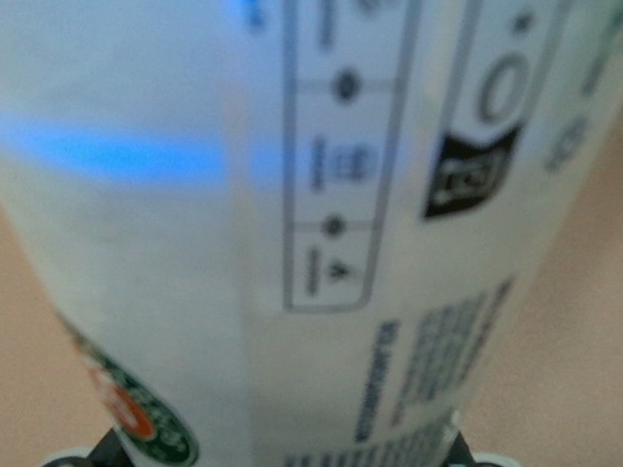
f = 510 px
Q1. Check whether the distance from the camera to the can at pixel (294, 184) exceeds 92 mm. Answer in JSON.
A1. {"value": false}

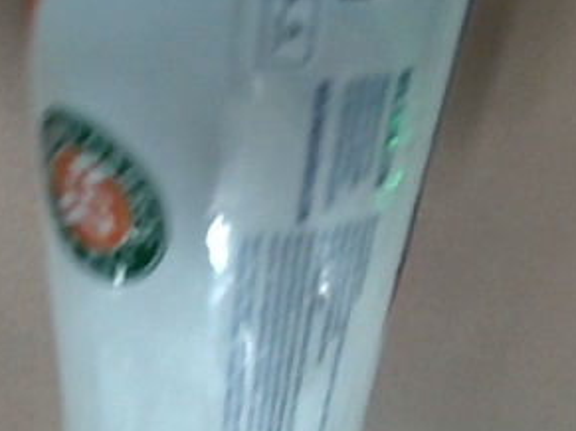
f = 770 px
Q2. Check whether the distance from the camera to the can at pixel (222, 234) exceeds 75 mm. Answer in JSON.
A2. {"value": true}

